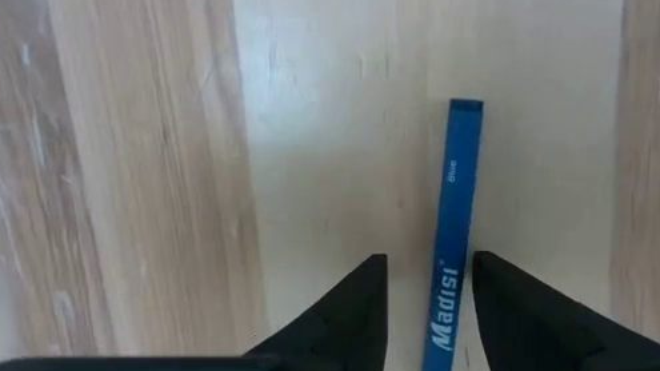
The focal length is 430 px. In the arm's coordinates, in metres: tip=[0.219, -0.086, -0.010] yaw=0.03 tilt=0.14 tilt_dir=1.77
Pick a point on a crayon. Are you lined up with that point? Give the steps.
Crayon: at (447, 258)
Where the gripper would land: (428, 271)
Gap right in the picture: about 0.004 m
Gap up in the picture: about 0.005 m
Picture right, in the arm's axes = (cos(yaw), sin(yaw)) = (cos(0.03), sin(0.03)) = (1.000, 0.030)
Picture up, in the arm's axes = (-sin(yaw), cos(yaw)) = (-0.030, 1.000)
Move = gap right * picture right + gap up * picture up = 0.004 * (1.000, 0.030) + 0.005 * (-0.030, 1.000) = (0.004, 0.005) m
New position = tip + move = (0.219, -0.086) + (0.004, 0.005) = (0.223, -0.081) m
Distance to move = sqrt(0.004^2 + 0.005^2) = 0.006 m
Lined up (within 0.02 m)? 0.006 < 0.02, so yes
